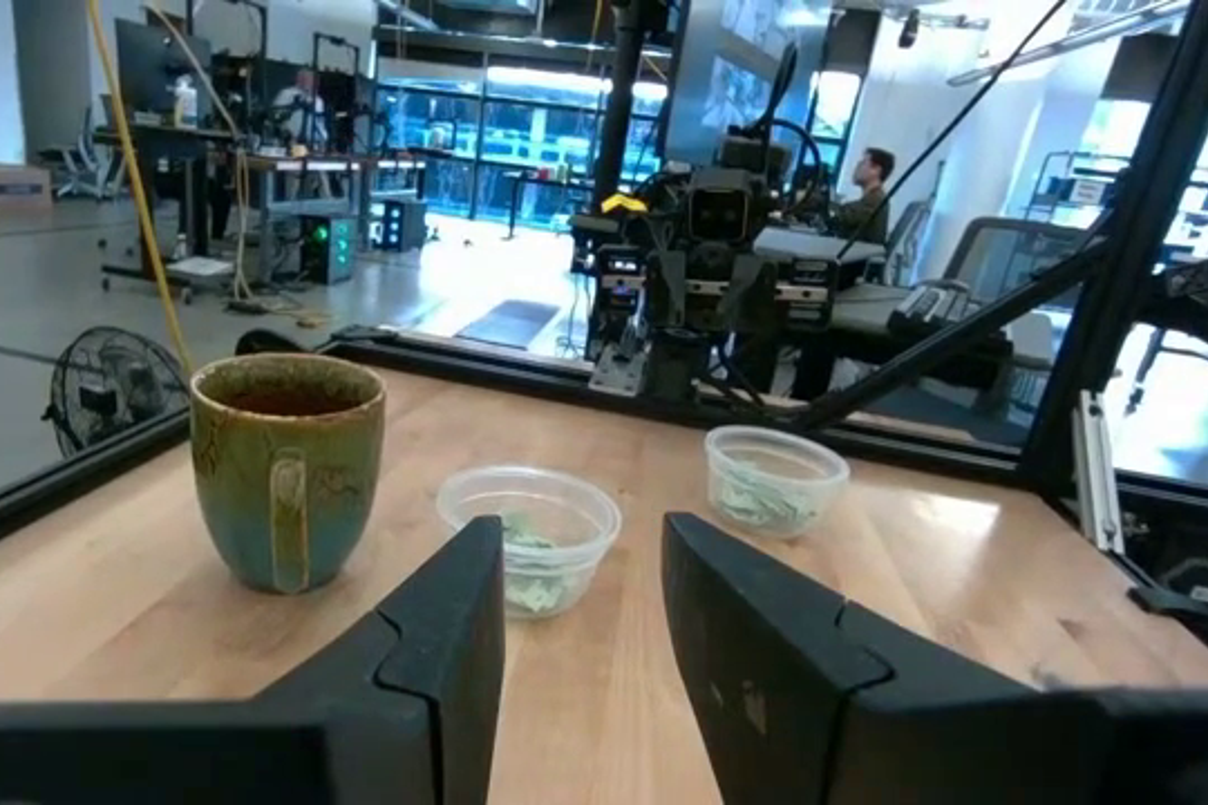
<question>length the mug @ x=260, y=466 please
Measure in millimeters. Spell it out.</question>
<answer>One hundred thirty-seven millimetres.</answer>
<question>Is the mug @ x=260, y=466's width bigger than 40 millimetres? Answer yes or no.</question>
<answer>Yes.</answer>
